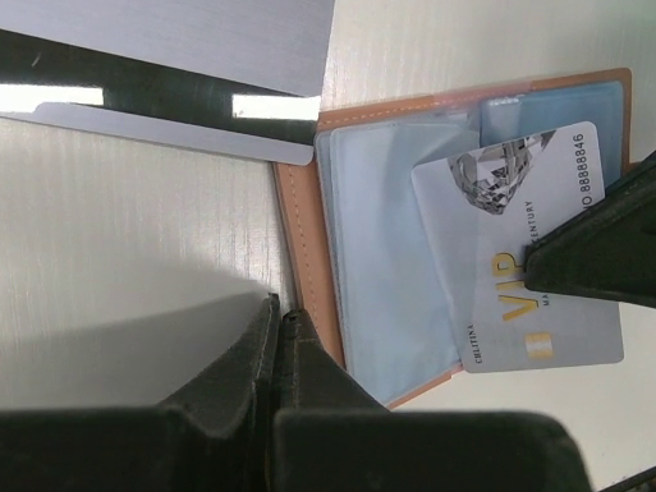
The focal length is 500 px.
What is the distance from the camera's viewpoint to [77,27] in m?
0.112

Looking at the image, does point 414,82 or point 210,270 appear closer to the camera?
point 210,270

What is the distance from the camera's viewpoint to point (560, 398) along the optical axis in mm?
234

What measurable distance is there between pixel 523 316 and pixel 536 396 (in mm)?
74

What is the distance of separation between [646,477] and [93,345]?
327 mm

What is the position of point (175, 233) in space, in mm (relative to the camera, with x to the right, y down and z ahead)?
(-41, -3, 132)

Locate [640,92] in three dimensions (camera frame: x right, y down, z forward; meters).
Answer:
(0.133, -0.066, 0.218)

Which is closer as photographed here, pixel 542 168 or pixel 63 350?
pixel 63 350

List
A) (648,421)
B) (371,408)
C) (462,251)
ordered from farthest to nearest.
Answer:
(648,421) > (462,251) > (371,408)

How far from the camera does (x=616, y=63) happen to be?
0.679 feet

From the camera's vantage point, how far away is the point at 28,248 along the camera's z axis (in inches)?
4.56

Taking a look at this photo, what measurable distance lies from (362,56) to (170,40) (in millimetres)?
56

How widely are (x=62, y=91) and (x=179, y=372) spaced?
0.258 feet

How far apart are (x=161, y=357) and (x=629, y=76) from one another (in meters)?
0.213

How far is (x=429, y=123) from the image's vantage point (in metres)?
0.158

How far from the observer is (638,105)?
21.9cm

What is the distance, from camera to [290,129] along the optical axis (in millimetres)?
141

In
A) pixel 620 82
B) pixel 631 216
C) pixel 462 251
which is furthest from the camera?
pixel 620 82

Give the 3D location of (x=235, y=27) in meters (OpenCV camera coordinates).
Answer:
(-0.024, -0.056, 0.129)

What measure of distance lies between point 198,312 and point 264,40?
7.6 cm

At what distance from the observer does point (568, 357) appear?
6.72 inches

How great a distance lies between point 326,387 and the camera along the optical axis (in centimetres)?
8.5

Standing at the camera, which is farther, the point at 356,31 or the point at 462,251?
the point at 462,251
